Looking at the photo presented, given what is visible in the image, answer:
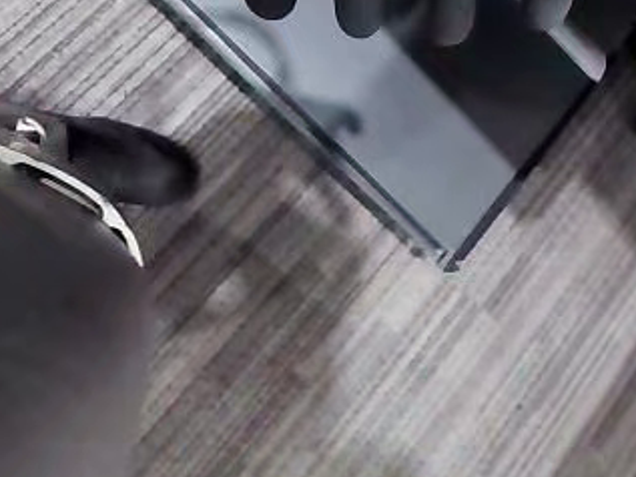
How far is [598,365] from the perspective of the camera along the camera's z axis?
0.739 metres

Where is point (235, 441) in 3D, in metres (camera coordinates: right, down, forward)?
(-0.075, 0.195, 0.645)

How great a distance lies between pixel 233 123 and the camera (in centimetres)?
61.0

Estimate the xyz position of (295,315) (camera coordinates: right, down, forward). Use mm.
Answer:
(-19, 77, 644)

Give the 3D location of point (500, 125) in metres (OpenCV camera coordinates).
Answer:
(0.161, -0.100, 0.517)

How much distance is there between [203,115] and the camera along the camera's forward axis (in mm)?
603

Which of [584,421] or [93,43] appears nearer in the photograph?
[93,43]

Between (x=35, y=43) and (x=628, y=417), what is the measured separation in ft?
2.554

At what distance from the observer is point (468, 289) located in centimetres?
68.6

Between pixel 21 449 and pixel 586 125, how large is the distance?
69.7 centimetres

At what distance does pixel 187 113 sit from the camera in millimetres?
600

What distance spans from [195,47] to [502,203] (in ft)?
1.063

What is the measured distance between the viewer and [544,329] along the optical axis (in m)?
0.715

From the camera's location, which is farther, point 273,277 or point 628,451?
point 628,451

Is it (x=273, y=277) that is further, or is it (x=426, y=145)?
(x=273, y=277)

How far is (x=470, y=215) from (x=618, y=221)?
12.87 inches

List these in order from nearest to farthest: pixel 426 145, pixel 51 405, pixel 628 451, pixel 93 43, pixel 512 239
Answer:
pixel 51 405 < pixel 426 145 < pixel 93 43 < pixel 512 239 < pixel 628 451

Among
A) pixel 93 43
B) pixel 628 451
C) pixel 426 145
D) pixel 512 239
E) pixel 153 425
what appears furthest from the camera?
pixel 628 451

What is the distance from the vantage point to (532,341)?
0.712m

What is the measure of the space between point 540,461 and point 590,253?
0.843 ft

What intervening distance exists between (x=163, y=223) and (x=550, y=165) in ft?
1.426

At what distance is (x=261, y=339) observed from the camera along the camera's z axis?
0.639 m

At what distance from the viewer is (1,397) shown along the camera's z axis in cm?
16.2
